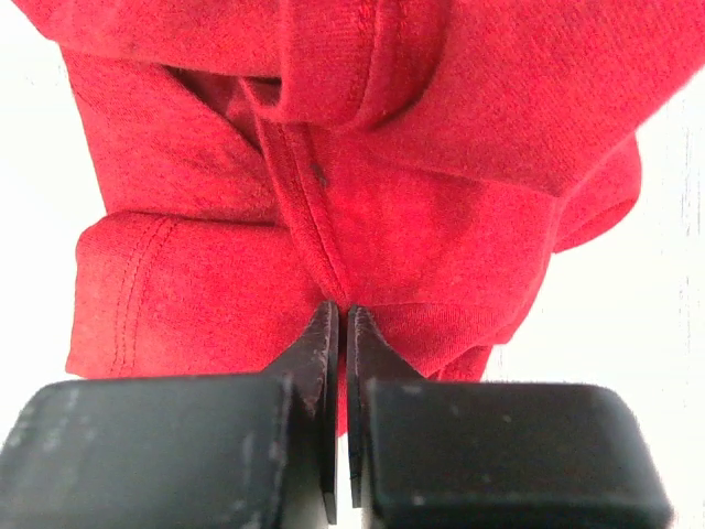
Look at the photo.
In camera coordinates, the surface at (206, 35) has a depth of 109 millimeters.
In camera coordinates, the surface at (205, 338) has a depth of 147 millimeters.
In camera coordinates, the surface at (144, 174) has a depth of 154 millimeters.
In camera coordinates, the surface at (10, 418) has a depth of 167 millimeters.
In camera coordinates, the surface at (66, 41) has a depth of 122 millimeters.
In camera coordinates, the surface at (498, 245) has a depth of 143 millimeters.
